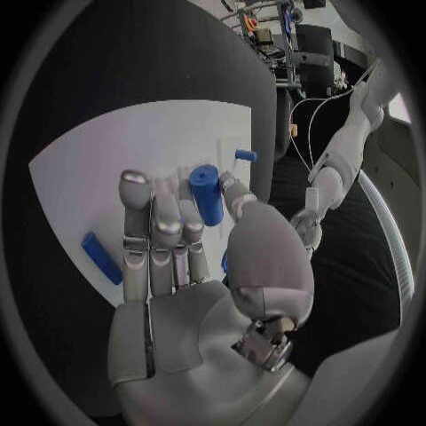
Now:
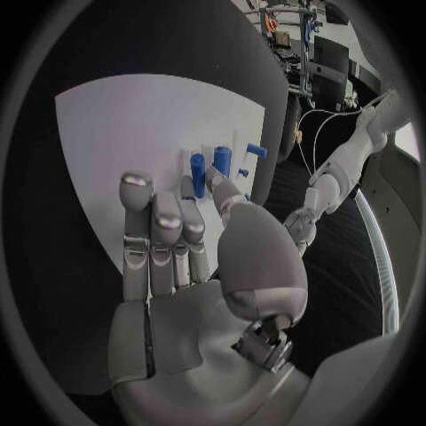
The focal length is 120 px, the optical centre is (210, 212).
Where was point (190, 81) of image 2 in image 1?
[157, 101]
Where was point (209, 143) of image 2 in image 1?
[190, 161]
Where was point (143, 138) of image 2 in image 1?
[113, 176]
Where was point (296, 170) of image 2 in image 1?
[296, 165]
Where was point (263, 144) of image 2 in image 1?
[253, 147]
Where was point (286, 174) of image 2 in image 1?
[285, 170]
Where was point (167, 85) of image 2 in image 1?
[131, 114]
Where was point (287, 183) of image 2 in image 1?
[288, 179]
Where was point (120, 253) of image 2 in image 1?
[110, 289]
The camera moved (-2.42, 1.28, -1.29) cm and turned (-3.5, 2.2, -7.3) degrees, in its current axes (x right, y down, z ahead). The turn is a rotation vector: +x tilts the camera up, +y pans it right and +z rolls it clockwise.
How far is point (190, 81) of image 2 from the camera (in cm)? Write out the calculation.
Same point in image 1: (157, 101)
Lens distortion: too large to triangulate
Depth ≈ 10.2 cm
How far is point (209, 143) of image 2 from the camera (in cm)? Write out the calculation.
Same point in image 1: (190, 161)
Lens distortion: too large to triangulate
Depth ≈ 16.1 cm
